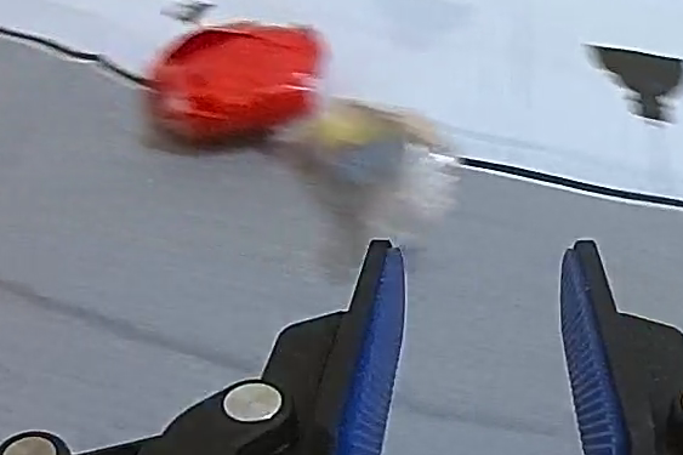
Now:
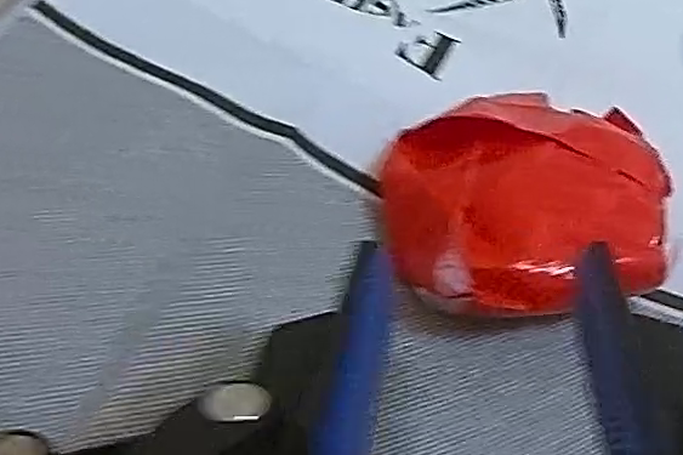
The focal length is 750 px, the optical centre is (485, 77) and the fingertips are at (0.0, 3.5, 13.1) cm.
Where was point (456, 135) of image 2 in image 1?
[194, 43]
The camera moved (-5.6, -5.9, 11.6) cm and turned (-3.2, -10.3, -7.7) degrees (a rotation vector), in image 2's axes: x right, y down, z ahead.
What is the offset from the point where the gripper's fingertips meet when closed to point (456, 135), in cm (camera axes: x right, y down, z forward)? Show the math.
Match in image 1: (194, 43)
Lens distortion: noticeable, but triangulation still works here
Without the rotation = (194, 43) rotated by (3.2, 10.3, 7.7) degrees = (348, -25)
Shift in y = -25 - 135 = -160 px
Pixels from centre = -25 - 77 = -102 px
Depth = (focal length * move down - pixels from centre * move ahead) / shift = (750 * (-5.9) - (-102) * 11.6) / (-160) = (-4425 - (-1183.2)) / (-160) = -3241.8 / (-160) = 20.3 cm
Right of the camera = (x - centre x) * depth / focal length = (456 - 485) * 20.3 / 750 = -0.8 cm
Down from the camera = (y - centre y) * depth / focal length = (135 - 77) * 20.3 / 750 = 1.6 cm
Offset = (right, down, depth) - fingertips = (-0.8, 1.6, 20.3) - (0.0, 3.5, 13.1) = (-0.8, -1.9, 7.2) cm
Would closing now pinch that exact spot? no
